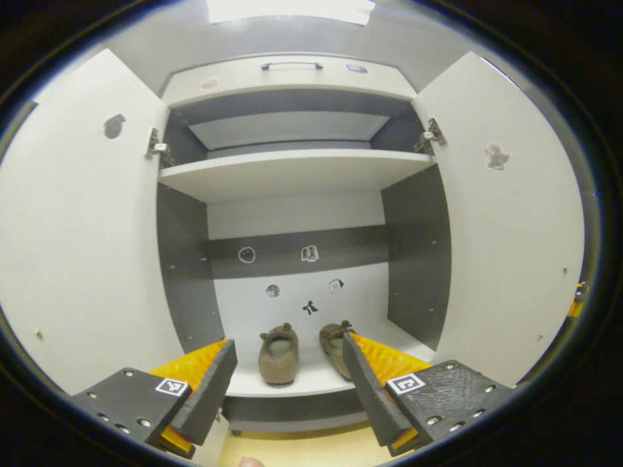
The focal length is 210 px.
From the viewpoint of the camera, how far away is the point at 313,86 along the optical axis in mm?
310

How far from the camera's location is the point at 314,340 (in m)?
0.50

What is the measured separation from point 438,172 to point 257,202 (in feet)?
1.47

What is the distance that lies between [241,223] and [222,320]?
0.32 m

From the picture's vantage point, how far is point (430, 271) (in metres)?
0.40

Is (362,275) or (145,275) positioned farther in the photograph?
(362,275)

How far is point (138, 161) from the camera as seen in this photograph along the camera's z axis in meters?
0.20

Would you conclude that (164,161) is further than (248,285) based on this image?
No

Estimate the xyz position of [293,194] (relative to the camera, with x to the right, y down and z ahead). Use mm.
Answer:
(-48, -117, 541)

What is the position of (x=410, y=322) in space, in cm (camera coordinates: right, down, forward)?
(27.1, 26.0, 45.9)

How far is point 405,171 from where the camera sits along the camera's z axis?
405 mm

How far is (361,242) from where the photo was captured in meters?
0.58

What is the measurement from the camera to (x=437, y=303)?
1.198 feet

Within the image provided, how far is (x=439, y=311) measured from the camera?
13.92 inches

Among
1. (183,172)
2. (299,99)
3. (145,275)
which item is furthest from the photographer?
(299,99)

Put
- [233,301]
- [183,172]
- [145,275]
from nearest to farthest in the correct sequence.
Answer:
[145,275]
[183,172]
[233,301]

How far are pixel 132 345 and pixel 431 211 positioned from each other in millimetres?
558

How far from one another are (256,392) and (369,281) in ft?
1.46

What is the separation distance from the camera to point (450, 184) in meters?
0.31

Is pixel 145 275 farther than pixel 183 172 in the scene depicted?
No

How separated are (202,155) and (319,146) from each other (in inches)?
13.37

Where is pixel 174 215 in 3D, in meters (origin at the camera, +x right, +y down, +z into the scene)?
(-0.257, -0.040, 0.327)

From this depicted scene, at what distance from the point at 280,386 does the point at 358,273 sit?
0.40m
